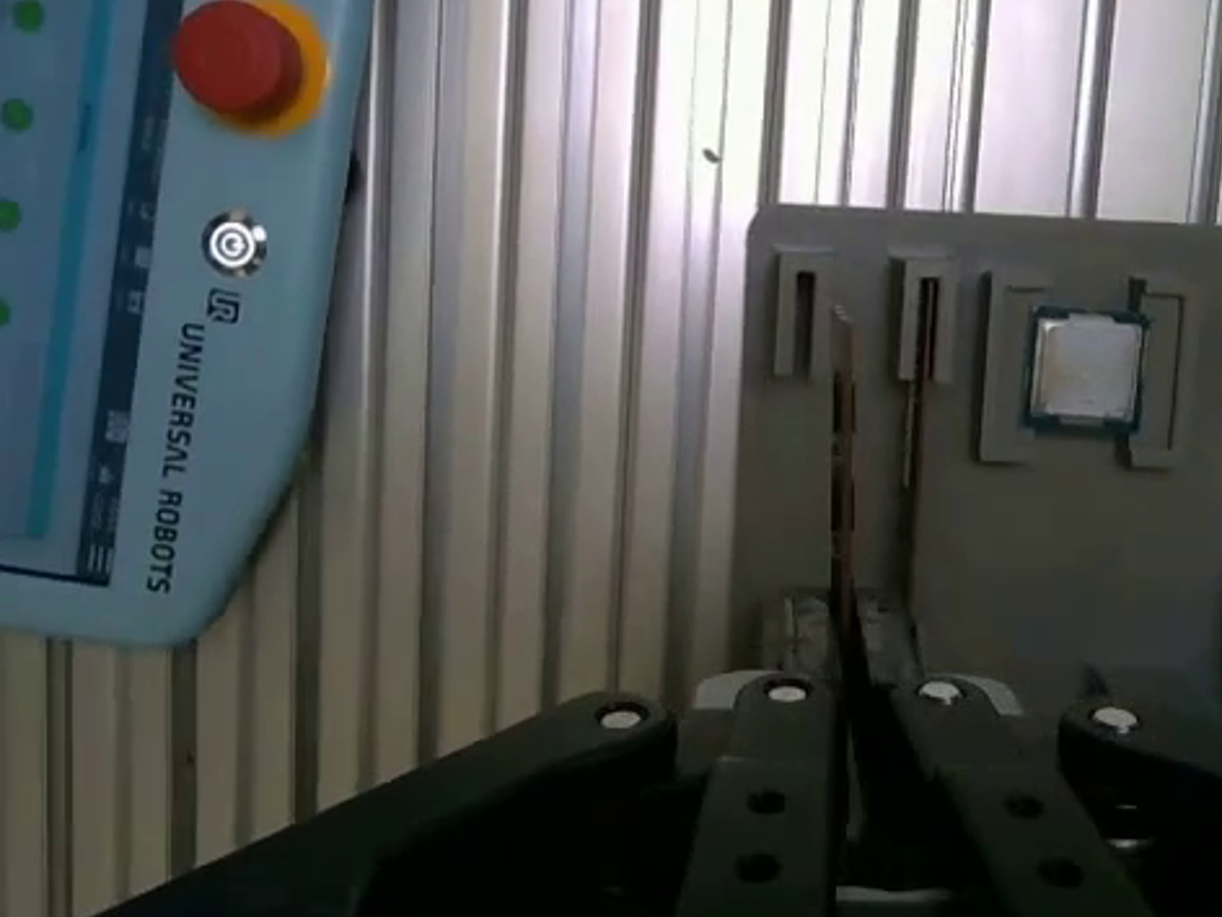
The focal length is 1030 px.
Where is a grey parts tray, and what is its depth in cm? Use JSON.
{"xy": [1078, 547], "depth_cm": 32.7}
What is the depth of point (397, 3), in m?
0.310
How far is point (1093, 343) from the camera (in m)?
0.309
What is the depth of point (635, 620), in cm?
33.2
